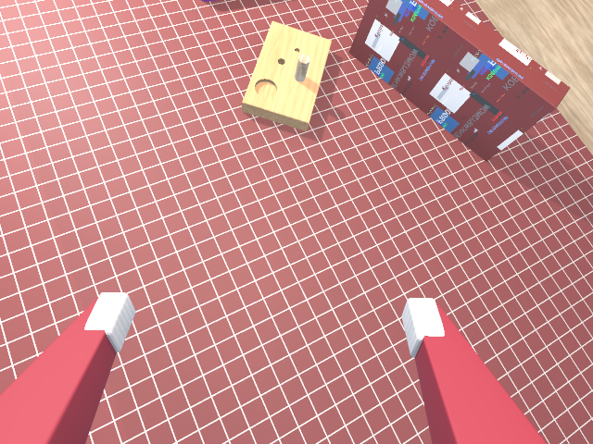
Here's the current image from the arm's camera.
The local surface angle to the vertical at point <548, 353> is 90 degrees.
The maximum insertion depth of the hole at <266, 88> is 0.004 m.
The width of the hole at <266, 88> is 0.020 m.
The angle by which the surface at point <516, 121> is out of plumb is 0 degrees.
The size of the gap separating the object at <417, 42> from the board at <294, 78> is 0.020 m.
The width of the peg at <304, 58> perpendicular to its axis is 0.010 m.
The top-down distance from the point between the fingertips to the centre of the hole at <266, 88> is 0.205 m.
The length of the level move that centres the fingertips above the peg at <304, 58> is 0.223 m.
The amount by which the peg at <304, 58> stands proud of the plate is 0.023 m.
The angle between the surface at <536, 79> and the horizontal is 0 degrees.
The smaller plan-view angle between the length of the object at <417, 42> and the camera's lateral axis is 40 degrees.
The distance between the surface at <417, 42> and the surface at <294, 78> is 0.108 m.
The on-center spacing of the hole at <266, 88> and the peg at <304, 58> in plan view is 0.034 m.
